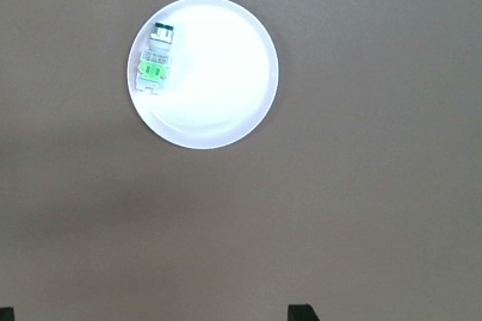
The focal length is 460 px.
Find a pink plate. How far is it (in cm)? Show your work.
Location: (221, 102)
Endpoints: (127, 73), (278, 73)
Size in pixels = 278 - 127 = 151 px
Actual size ≈ 18.5 cm
Distance from the camera = focal length · actual size / size in pixels = 460 · 18.5 / 151 = 56.4 cm
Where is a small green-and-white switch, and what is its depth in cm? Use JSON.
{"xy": [155, 60], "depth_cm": 54.9}
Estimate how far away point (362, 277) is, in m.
0.62
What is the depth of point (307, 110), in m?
0.58
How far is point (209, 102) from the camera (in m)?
0.58
